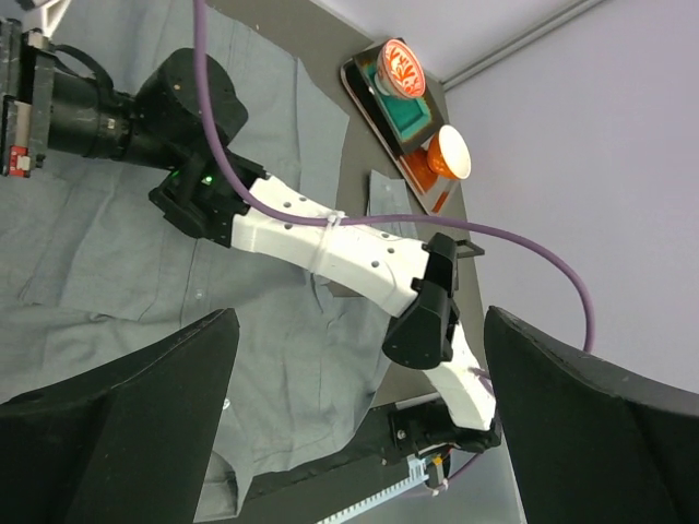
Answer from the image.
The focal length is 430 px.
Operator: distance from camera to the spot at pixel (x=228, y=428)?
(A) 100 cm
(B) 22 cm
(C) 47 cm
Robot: C
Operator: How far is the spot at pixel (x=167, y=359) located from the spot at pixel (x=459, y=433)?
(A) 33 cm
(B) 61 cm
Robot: B
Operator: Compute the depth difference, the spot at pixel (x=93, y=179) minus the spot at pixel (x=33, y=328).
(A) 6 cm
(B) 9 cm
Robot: A
